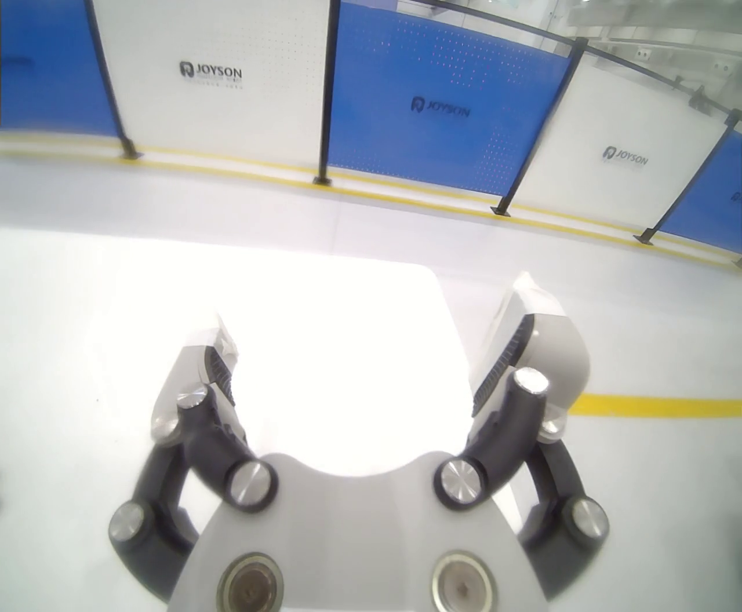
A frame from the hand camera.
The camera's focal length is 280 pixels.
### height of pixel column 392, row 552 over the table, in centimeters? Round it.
22

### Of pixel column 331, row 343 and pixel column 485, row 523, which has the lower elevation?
pixel column 331, row 343

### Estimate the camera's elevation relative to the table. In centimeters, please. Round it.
28

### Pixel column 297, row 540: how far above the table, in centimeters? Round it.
21

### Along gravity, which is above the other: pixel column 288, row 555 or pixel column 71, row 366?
pixel column 288, row 555

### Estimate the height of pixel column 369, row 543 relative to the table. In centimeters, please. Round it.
21

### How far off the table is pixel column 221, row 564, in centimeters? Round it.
21

